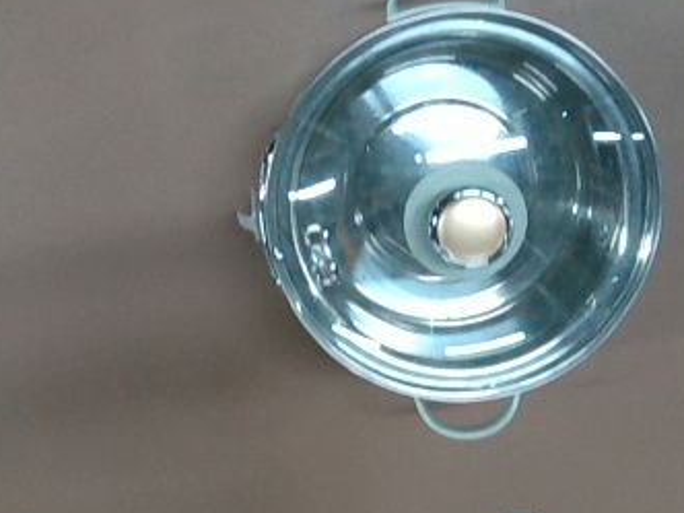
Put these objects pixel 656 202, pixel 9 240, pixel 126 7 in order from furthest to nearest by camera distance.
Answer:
pixel 9 240
pixel 126 7
pixel 656 202

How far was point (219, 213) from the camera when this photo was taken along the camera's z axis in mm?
622

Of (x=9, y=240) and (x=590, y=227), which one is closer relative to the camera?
(x=590, y=227)

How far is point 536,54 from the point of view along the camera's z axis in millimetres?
490

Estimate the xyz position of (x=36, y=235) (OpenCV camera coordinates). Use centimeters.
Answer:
(-24.5, -1.7, 63.1)

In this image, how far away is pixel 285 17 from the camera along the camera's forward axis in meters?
0.589

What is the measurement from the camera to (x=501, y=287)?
1.777 ft

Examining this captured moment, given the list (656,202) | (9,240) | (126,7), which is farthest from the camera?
(9,240)

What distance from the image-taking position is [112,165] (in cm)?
61.7

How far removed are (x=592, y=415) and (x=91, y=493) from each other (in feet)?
1.385

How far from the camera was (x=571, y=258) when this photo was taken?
0.526m

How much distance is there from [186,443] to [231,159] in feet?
0.790

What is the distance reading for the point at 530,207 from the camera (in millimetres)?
541

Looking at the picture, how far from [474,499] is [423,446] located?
6.3 cm

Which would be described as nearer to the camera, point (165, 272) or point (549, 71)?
point (549, 71)

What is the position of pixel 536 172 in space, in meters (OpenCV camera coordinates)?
(0.130, -0.057, 0.537)

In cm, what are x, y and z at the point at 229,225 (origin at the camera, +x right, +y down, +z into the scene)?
(-8.8, -2.4, 62.4)

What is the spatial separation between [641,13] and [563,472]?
14.31 inches

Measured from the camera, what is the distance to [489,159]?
54.6 centimetres

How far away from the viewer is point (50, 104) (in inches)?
23.93

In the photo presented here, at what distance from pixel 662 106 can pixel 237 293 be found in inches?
13.89

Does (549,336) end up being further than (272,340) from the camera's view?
No

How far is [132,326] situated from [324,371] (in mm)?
160
